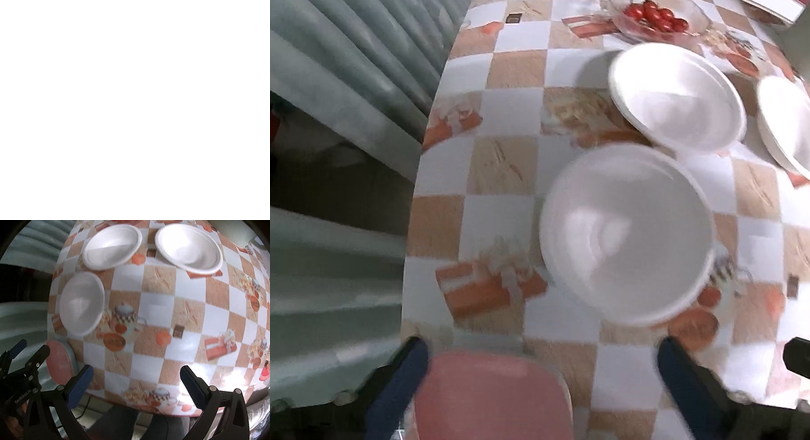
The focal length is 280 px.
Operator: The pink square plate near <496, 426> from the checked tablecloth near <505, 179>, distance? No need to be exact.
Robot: About 21 cm.
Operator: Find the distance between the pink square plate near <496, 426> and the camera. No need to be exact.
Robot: About 17 cm.
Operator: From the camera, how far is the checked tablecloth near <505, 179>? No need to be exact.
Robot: About 24 cm.
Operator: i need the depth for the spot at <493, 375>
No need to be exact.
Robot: About 18 cm.
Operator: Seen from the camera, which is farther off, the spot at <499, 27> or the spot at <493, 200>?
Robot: The spot at <499, 27>.
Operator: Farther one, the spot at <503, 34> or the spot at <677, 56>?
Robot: The spot at <503, 34>.
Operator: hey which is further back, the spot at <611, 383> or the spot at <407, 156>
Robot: The spot at <407, 156>.
